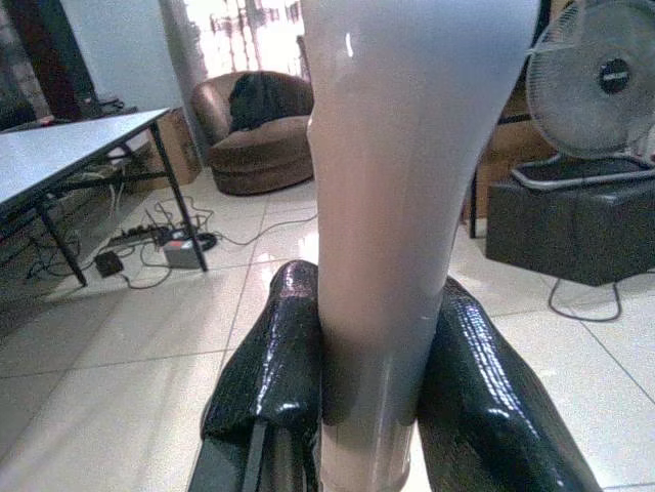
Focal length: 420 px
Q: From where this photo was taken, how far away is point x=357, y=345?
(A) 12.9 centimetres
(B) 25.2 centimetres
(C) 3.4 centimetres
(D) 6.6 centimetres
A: D
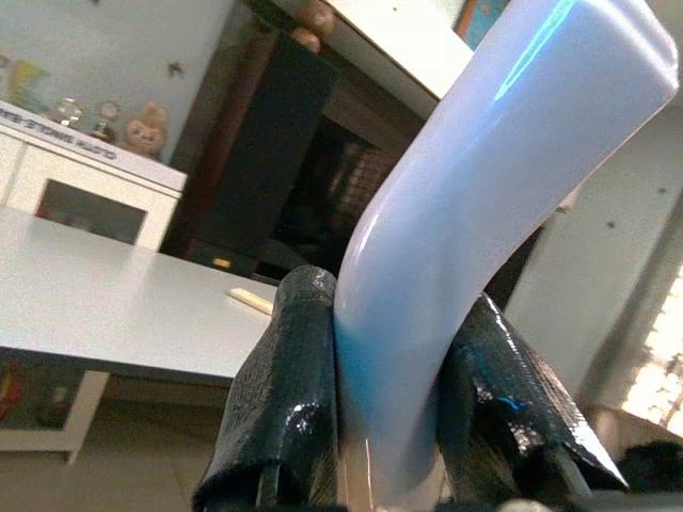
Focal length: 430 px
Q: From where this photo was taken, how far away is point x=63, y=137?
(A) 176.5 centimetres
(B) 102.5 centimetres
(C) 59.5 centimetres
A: B
